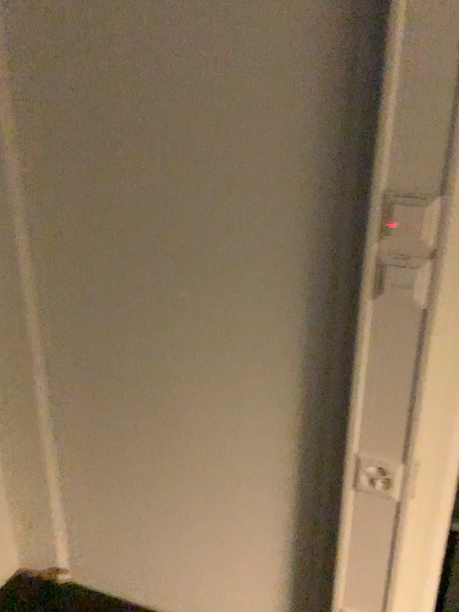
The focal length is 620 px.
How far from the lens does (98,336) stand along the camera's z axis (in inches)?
55.5

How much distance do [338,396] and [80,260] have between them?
62 cm

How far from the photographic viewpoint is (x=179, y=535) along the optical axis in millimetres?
1561

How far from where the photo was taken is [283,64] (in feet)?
3.43

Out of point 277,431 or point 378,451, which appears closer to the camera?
point 378,451

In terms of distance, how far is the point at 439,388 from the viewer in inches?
44.7

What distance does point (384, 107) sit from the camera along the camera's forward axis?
3.00 feet

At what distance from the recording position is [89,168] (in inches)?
49.4

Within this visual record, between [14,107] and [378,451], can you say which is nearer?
[378,451]

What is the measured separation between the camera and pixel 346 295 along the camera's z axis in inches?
44.5

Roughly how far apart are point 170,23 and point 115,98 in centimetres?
18

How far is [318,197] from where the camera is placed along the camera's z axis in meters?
1.11

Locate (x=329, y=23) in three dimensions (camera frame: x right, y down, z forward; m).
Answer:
(0.16, -0.46, 0.99)

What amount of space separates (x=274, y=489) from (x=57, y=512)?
656 mm

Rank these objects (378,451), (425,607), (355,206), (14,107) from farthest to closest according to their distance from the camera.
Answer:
(425,607) > (14,107) > (378,451) > (355,206)

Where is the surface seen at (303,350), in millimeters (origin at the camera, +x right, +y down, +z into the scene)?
(148, 89, 1230)

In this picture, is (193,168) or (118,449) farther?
(118,449)

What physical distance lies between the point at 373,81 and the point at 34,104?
2.24 feet

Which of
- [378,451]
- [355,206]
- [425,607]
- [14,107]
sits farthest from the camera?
[425,607]

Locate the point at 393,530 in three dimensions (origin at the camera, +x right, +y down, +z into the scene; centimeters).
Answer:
(32, 44, 122)

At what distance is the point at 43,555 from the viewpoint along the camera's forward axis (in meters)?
1.77

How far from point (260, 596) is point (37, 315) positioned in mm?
869

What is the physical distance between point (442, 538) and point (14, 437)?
3.49 ft
